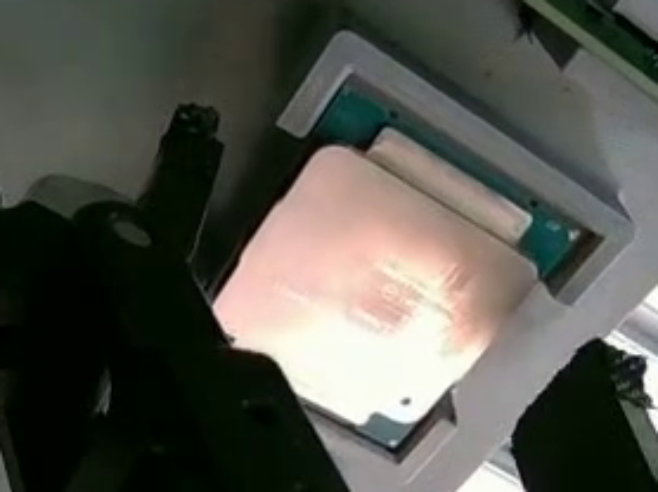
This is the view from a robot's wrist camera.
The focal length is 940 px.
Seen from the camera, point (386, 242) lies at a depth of 0.15 m.
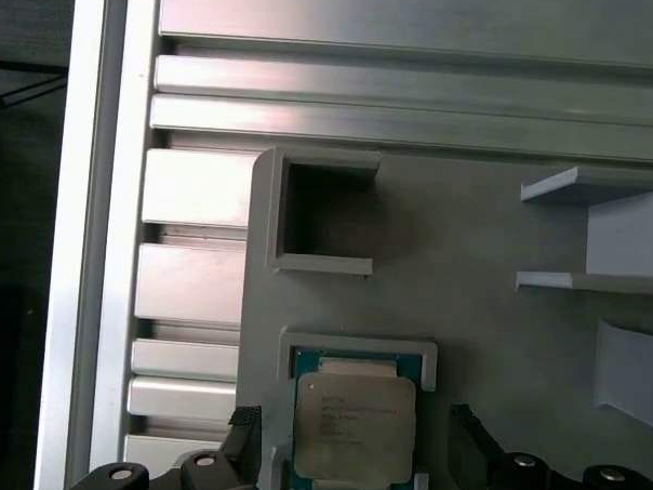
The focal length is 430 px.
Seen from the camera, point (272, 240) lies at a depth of 0.13 m.
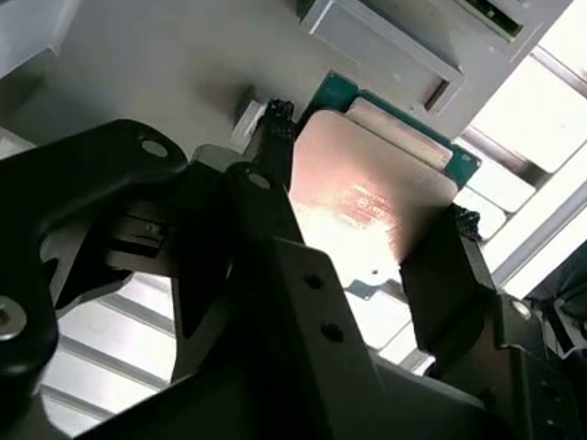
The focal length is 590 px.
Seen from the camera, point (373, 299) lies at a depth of 0.28 m.
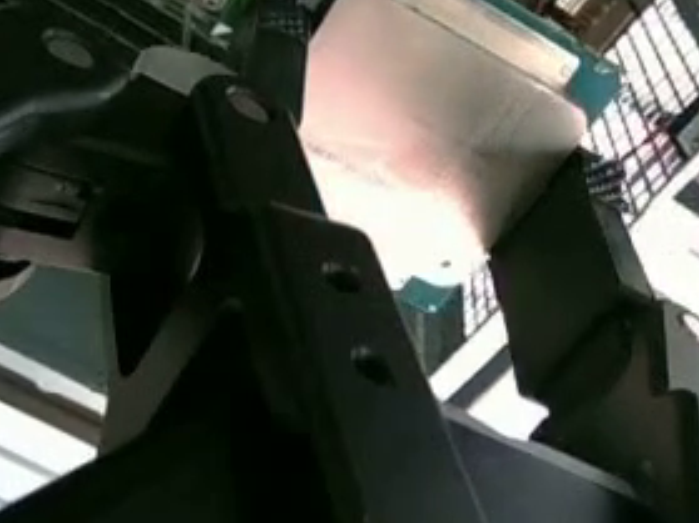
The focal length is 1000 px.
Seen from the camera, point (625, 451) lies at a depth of 0.10 m.
